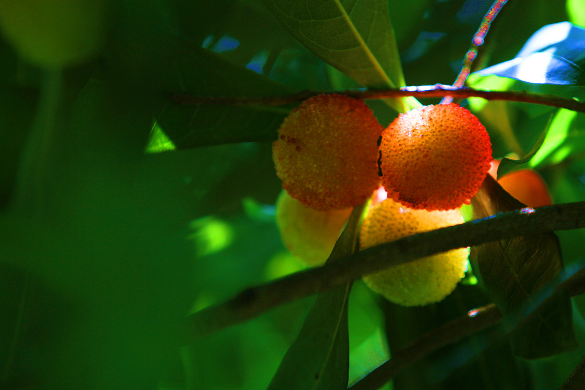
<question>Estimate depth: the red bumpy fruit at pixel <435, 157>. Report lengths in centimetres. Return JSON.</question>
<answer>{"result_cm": 12.7}</answer>
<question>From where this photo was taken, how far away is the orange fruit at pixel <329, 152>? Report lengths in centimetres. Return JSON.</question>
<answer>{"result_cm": 13.1}</answer>
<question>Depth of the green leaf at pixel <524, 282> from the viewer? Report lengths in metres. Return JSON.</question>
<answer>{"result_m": 0.134}</answer>
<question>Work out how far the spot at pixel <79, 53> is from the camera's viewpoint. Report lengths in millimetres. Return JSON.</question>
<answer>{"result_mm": 109}</answer>
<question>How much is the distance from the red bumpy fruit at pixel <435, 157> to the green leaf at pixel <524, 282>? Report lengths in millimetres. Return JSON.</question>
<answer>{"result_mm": 31}</answer>
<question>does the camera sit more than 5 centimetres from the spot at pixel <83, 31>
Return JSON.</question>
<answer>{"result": true}</answer>
